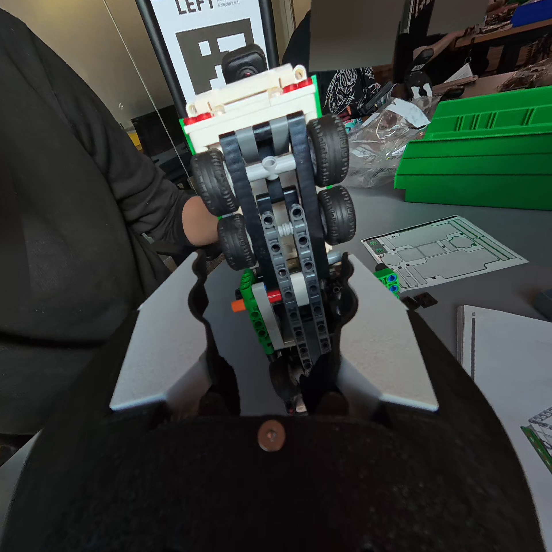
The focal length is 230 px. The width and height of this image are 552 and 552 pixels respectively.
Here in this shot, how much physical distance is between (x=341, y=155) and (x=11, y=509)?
0.463 ft

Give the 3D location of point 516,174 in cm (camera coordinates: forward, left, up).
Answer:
(29.9, -31.1, 13.1)

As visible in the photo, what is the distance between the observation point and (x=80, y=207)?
296 millimetres

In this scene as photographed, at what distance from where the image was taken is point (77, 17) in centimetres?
126.3

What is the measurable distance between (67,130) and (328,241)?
0.376m

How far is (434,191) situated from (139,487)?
460mm

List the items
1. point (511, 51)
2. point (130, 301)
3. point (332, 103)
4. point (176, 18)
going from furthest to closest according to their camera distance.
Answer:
point (511, 51) > point (332, 103) > point (176, 18) > point (130, 301)

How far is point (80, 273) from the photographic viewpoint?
0.947 ft

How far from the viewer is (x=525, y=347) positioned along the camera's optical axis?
0.194 metres

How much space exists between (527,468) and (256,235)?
0.712 ft

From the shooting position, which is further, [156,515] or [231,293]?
[231,293]

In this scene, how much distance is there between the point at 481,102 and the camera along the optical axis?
40.9 centimetres

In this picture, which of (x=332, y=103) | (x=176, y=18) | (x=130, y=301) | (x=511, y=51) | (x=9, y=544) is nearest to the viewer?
(x=9, y=544)

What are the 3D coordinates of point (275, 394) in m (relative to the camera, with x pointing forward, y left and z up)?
(0.220, 0.000, -0.113)

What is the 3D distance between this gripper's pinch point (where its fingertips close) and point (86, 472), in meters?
0.124

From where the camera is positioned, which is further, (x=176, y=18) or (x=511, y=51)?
(x=511, y=51)

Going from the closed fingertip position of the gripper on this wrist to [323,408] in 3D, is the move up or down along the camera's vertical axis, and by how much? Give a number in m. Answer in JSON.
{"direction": "down", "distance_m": 0.048}

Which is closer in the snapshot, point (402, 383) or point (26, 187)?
point (402, 383)

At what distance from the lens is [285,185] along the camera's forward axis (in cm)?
12.4

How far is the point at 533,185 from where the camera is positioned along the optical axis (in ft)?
0.979

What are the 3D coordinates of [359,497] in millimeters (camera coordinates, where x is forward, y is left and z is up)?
(41, -15, -40)

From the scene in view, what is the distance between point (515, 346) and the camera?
196 mm

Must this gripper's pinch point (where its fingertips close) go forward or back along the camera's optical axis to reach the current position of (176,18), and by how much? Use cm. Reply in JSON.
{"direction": "forward", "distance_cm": 27.2}

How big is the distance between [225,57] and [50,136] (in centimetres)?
22.7

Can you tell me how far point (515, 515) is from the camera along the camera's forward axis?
0.138 ft

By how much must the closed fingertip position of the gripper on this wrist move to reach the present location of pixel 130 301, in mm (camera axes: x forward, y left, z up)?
(200, 220, -54)

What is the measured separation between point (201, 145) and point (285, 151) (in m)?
0.049
